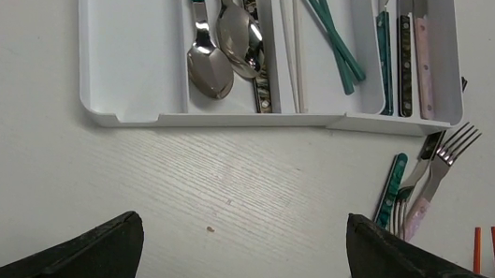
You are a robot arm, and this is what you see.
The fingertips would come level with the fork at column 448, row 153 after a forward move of 7.9 in.
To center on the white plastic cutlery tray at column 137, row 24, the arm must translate left.
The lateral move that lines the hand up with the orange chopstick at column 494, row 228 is 10.9 in right.
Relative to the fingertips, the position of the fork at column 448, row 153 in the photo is higher.
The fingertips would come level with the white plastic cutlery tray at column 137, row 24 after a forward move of 9.0 in.
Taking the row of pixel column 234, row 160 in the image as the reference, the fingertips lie below it.
